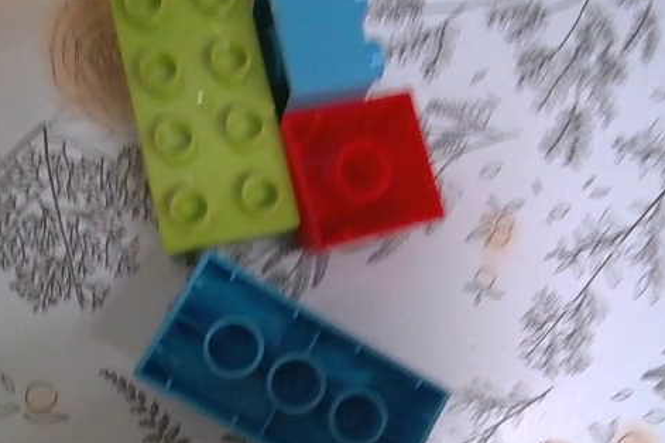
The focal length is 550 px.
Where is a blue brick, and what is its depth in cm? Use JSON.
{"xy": [237, 352], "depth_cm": 12.2}
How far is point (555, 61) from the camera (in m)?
0.160
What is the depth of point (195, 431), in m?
0.139
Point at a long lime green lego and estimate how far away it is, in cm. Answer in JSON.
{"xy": [199, 92], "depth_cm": 12.5}
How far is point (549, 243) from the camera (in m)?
0.156
